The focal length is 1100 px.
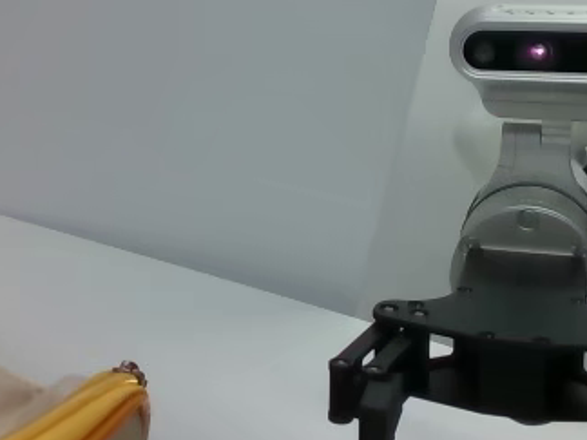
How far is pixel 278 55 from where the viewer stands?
0.907 meters

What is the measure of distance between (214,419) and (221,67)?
0.368m

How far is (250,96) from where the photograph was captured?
915 millimetres

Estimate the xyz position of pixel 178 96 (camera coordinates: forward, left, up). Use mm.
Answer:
(922, 97, 104)

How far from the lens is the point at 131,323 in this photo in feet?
2.489

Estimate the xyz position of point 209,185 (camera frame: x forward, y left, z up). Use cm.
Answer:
(93.1, 7.1, 2.9)

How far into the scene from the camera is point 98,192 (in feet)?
3.091

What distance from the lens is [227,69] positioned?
0.914m

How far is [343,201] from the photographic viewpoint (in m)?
0.924

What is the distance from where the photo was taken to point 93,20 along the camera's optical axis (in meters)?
0.920

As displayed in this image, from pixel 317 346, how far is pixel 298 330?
32 mm

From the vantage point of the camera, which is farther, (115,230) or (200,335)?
(115,230)

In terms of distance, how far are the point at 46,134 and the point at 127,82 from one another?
86 mm

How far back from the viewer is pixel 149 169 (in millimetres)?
934

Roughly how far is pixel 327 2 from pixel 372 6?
0.121ft

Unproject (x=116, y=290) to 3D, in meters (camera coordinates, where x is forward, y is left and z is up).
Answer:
(0.818, 0.131, -0.053)

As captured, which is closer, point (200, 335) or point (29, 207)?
point (200, 335)

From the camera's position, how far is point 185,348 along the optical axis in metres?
0.734

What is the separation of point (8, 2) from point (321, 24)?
0.270m

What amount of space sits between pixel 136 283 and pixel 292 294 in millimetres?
150
